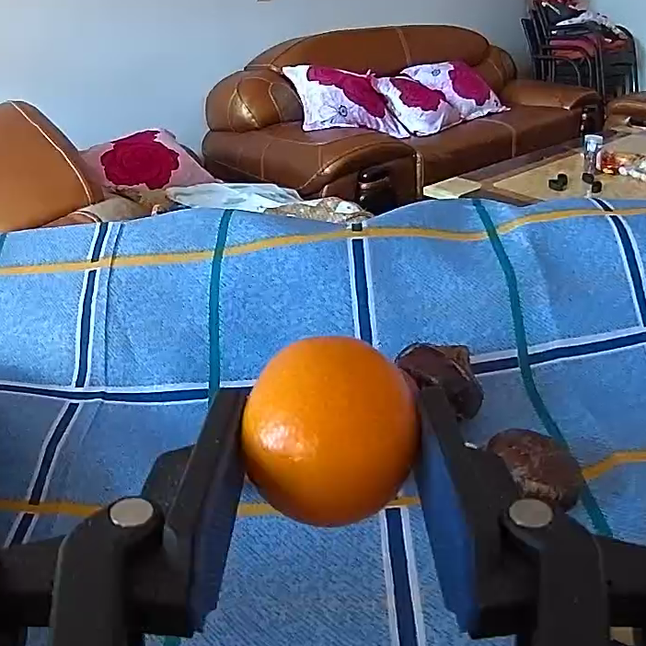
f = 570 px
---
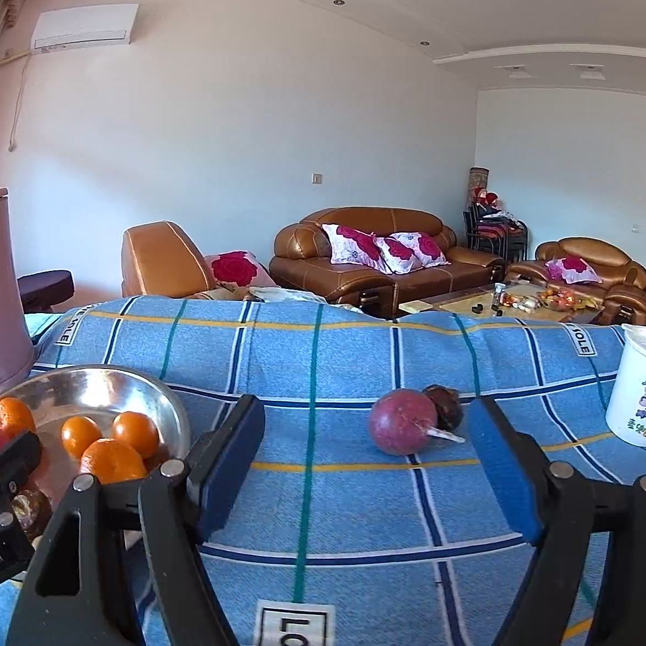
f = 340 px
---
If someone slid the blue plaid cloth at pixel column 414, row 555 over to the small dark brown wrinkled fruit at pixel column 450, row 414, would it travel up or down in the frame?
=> up
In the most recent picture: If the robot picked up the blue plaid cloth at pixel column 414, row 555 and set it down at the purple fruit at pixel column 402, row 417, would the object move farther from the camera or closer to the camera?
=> farther
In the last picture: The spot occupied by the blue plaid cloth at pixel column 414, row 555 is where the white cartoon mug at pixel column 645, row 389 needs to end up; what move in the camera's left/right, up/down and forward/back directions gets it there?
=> left: 22.5 centimeters / down: 7.0 centimeters / back: 6.4 centimeters
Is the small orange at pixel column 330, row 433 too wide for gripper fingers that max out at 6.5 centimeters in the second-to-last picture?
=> no
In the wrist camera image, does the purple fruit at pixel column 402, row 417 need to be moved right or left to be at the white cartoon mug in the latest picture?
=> right
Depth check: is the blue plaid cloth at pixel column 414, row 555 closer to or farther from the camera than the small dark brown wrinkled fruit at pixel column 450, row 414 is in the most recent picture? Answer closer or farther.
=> closer
